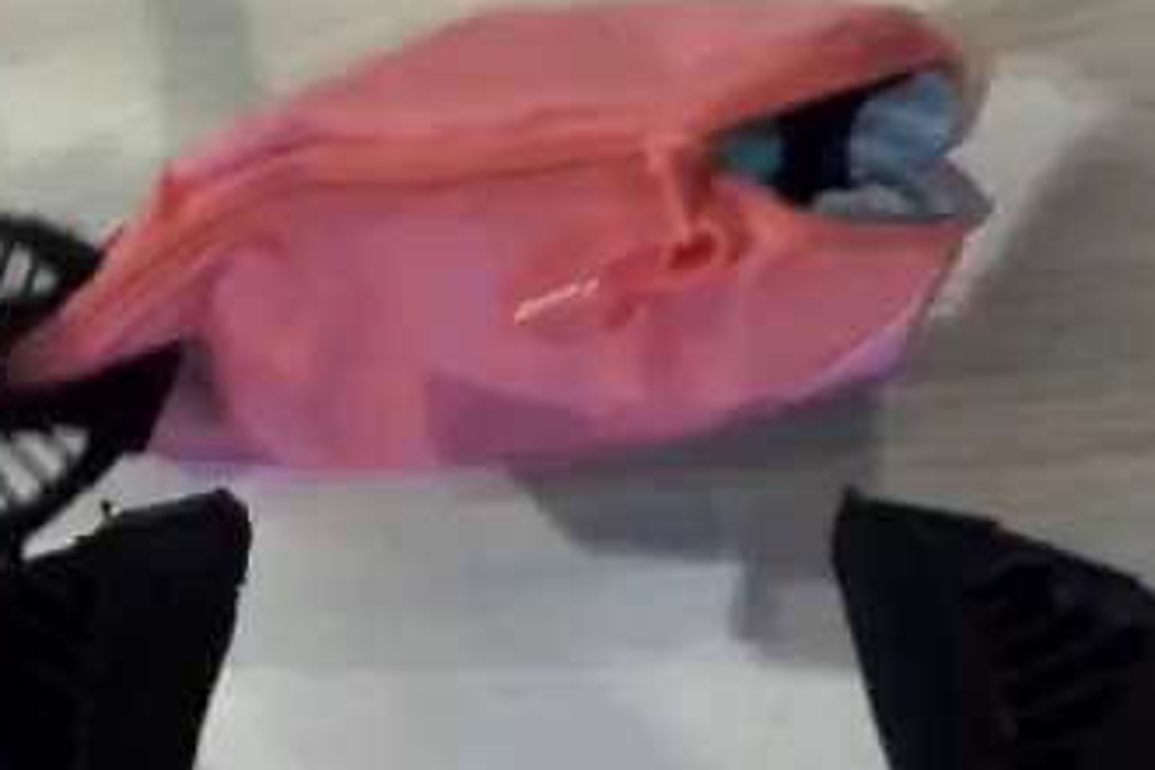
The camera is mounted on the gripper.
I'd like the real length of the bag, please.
Somewhere around 7.3 inches.
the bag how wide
It measures about 3.7 inches.
